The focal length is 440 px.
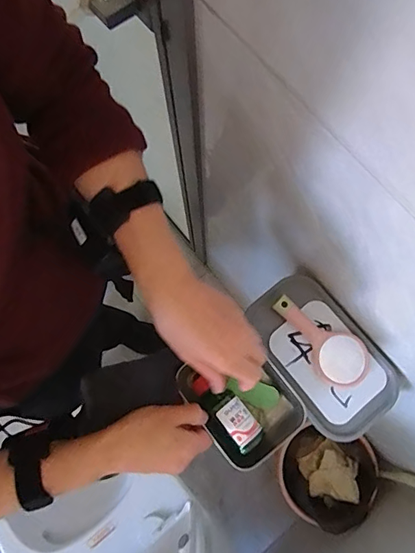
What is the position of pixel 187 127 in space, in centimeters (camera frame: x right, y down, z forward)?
(-2.8, -21.3, 61.2)

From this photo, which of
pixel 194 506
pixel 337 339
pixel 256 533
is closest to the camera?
pixel 337 339

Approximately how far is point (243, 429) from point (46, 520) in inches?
25.38

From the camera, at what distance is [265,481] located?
118.7cm

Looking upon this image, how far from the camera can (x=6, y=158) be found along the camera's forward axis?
0.294 meters

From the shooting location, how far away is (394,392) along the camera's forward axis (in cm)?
56.1

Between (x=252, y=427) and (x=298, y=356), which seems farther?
(x=298, y=356)

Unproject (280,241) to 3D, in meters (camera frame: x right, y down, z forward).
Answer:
(0.104, -0.051, 0.623)

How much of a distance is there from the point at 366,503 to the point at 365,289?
0.753 meters

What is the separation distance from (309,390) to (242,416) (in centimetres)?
11.7

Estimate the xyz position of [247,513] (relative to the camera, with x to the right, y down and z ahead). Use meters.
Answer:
(0.103, 0.606, 1.157)

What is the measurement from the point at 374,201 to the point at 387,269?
0.303 ft

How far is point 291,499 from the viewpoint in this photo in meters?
1.029

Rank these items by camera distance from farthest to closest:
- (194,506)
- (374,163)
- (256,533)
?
(256,533) → (194,506) → (374,163)

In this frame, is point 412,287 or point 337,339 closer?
point 412,287

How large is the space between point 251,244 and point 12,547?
2.488 feet

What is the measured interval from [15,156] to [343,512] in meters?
1.053

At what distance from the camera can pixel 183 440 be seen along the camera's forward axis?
450mm

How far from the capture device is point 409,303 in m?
0.436

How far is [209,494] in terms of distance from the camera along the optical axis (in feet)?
3.951

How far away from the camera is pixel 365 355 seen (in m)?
0.572

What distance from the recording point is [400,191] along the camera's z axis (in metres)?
0.321

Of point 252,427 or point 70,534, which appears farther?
point 70,534
